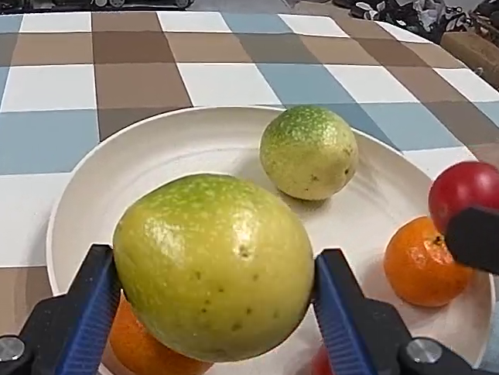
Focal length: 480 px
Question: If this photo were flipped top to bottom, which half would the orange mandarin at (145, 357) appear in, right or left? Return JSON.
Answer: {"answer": "left"}

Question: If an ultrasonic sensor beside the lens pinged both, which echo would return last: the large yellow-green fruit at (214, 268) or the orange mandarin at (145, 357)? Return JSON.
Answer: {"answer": "the orange mandarin"}

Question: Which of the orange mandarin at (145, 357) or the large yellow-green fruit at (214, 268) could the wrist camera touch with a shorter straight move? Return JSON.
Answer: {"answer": "the large yellow-green fruit"}

